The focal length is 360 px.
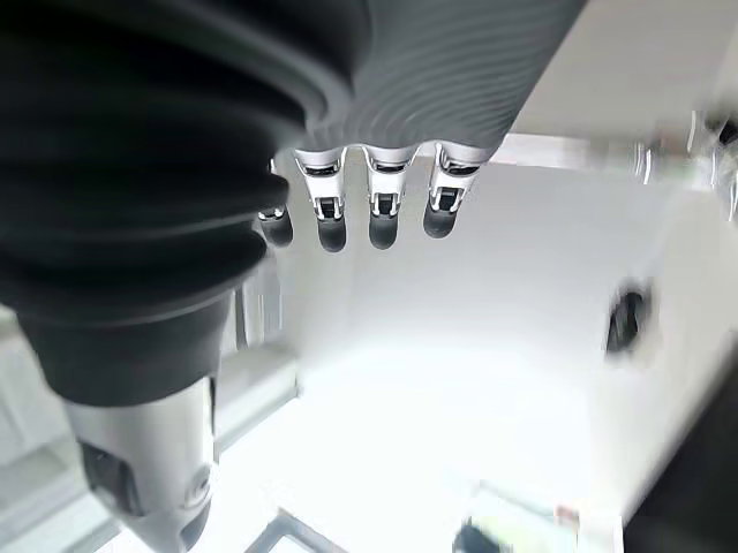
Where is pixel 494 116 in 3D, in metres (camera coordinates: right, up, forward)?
(0.034, 0.043, 0.087)

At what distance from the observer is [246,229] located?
0.067 m

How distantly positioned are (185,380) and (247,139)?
47 mm

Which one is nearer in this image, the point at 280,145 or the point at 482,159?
the point at 280,145

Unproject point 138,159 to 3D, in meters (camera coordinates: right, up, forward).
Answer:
(-0.030, 0.019, 0.052)

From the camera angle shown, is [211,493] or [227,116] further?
[211,493]

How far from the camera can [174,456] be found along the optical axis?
76 mm

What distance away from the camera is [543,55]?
0.072 m

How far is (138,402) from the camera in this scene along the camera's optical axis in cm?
6.8

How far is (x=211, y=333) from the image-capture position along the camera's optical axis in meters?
0.071

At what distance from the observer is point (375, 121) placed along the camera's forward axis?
0.084m

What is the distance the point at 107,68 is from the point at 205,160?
0.051 ft

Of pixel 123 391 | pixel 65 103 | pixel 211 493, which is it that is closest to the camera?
pixel 65 103

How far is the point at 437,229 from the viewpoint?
182 millimetres

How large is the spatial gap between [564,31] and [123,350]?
3.92 inches

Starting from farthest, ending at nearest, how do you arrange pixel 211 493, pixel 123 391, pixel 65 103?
pixel 211 493, pixel 123 391, pixel 65 103

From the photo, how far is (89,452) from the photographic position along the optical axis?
0.070 metres

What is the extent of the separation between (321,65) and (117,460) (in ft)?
0.262

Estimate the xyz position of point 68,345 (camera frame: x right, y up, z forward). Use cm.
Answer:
(-4.7, -0.8, 6.1)

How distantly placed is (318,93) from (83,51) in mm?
36

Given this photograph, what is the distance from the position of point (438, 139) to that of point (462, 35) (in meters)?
0.030

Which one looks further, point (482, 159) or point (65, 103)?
point (482, 159)

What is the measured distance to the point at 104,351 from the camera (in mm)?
63
